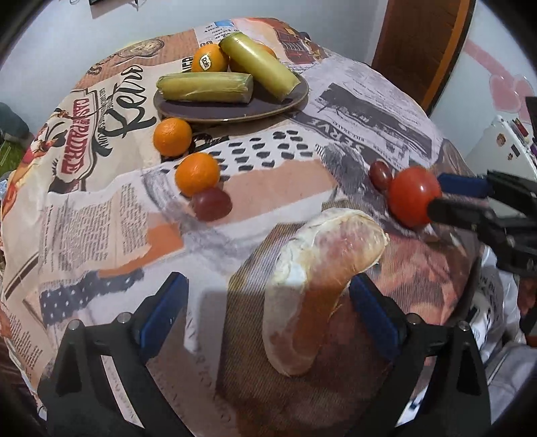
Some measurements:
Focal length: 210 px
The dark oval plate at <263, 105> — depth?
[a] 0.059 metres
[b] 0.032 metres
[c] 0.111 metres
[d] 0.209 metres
d
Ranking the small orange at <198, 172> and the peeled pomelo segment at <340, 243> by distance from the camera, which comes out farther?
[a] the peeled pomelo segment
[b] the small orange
b
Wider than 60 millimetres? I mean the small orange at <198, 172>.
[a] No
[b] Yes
a
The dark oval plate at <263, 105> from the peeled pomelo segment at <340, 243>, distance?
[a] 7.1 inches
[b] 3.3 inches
a
